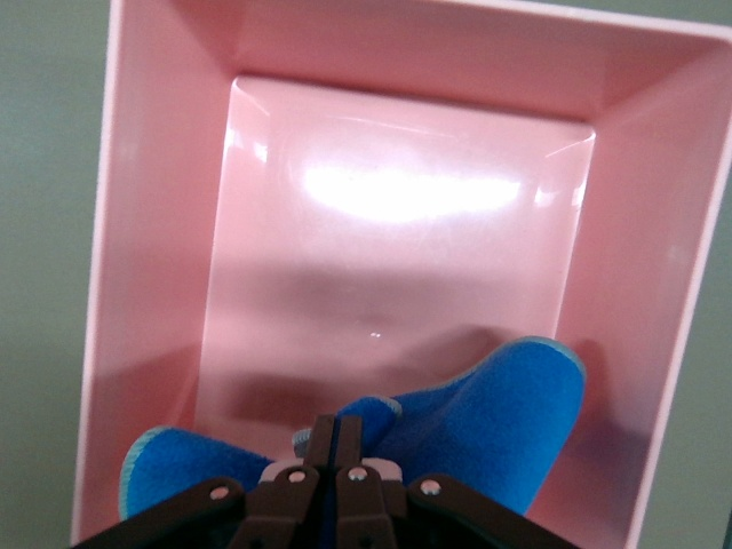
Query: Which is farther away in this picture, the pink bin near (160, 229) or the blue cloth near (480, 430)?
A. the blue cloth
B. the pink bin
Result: B
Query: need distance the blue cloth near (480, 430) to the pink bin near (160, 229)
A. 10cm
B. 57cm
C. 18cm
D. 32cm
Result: C
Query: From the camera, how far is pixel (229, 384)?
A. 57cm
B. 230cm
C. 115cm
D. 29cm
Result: D
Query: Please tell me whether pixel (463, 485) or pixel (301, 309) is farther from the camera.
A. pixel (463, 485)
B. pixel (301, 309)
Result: B
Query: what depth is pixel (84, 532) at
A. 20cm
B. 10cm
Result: A
